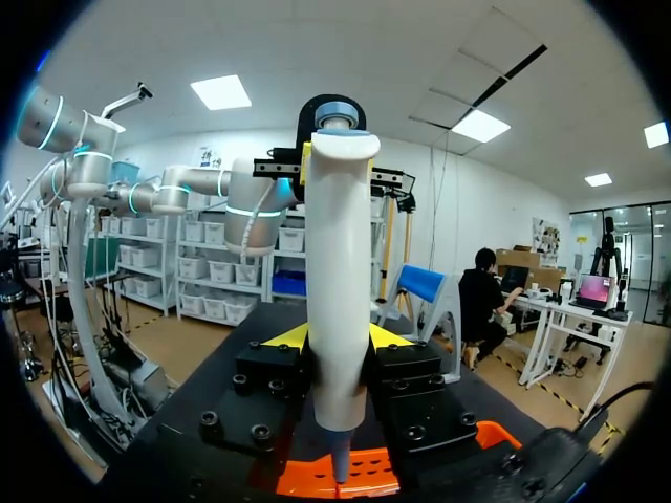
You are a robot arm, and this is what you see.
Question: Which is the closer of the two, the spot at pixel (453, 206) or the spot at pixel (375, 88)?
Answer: spot at pixel (375, 88)

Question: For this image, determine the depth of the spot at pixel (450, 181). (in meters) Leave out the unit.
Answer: 2.89

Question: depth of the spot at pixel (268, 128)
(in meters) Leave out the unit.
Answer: 2.69

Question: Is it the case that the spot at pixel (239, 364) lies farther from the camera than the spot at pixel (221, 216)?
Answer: No.

